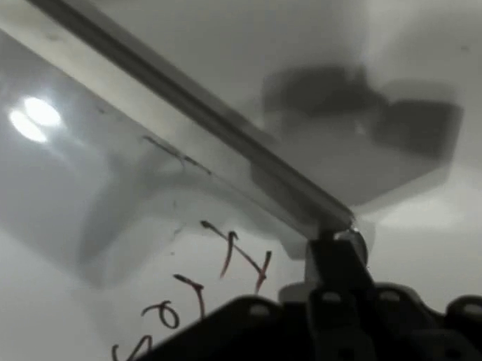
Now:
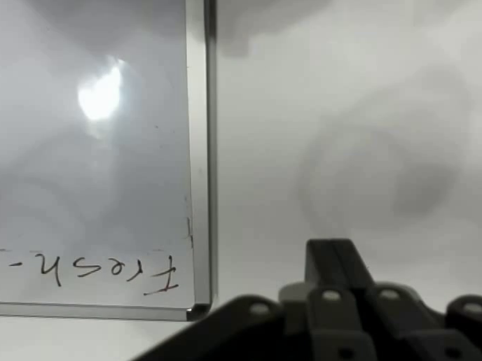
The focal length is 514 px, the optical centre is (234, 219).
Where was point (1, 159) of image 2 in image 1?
out of view
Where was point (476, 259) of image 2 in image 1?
out of view
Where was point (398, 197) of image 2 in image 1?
hidden
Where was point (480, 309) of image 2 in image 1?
on the gripper
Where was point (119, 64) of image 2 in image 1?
out of view
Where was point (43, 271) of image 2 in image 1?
out of view
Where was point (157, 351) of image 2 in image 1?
on the gripper
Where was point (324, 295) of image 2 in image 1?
on the gripper
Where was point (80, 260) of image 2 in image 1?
out of view
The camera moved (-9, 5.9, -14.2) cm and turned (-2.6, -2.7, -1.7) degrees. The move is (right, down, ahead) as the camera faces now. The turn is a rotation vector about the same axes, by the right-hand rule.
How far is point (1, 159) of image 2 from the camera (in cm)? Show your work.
Same point in image 1: out of view, so can't triangulate
Estimated depth ≈ 34.6 cm
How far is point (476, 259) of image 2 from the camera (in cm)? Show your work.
Same point in image 1: out of view, so can't triangulate
Estimated depth ≈ 37.3 cm
